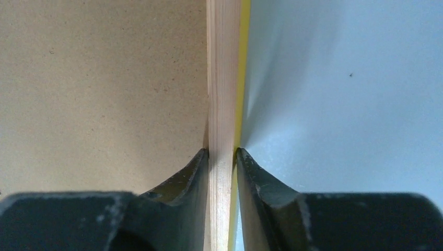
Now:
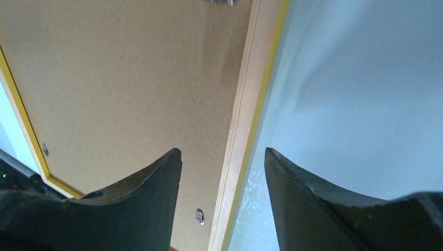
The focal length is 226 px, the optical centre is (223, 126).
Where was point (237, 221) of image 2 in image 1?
hidden
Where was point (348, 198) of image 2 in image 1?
on the gripper
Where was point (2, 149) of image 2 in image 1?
out of view
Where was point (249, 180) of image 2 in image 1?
hidden
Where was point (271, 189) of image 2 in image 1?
on the gripper
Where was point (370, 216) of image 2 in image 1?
on the gripper
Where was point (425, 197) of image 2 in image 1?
on the gripper
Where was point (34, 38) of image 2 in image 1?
out of view
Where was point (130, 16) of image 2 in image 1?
out of view
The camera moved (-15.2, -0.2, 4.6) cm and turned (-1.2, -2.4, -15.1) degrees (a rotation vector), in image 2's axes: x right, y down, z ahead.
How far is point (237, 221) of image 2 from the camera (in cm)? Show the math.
Same point in image 1: hidden, so can't triangulate
Estimated depth ≈ 23.3 cm
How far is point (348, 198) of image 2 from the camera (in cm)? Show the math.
Same point in image 1: it moves with the camera, so can't triangulate
Estimated depth ≈ 6.6 cm
